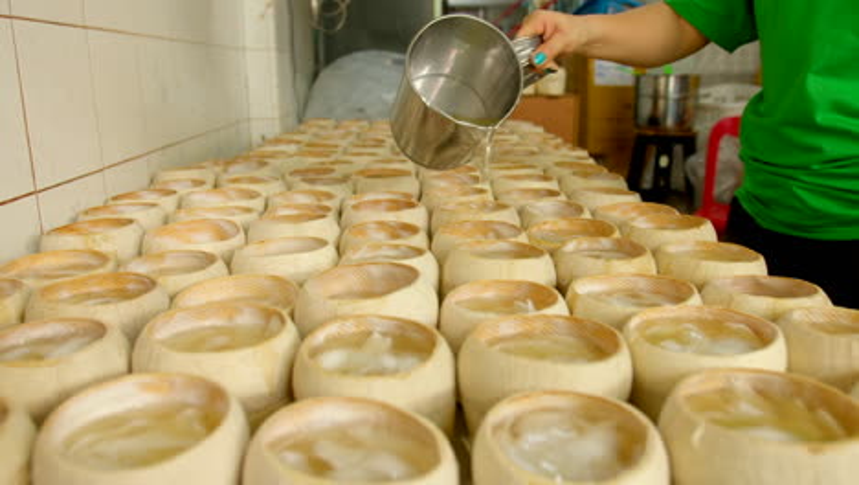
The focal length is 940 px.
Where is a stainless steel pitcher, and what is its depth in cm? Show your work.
Pixel: (457, 89)
Opposite edges: (408, 157), (500, 32)
Apparent size = sqrt((500 - 408)**2 + (157 - 32)**2) = 155 px
True size ~ 16.4 cm
Depth = focal length * true size / apparent size = 940 * 16.4 / 155 = 99.5 cm
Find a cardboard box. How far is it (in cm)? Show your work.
Pixel: (604, 109)
Opposite edges: (591, 59), (621, 173)
Apparent size = sqrt((621 - 591)**2 + (173 - 59)**2) = 118 px
True size ~ 30.6 cm
Depth = focal length * true size / apparent size = 940 * 30.6 / 118 = 243.8 cm
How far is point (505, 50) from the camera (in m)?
0.982
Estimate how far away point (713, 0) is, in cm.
109.7
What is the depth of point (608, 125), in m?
2.465
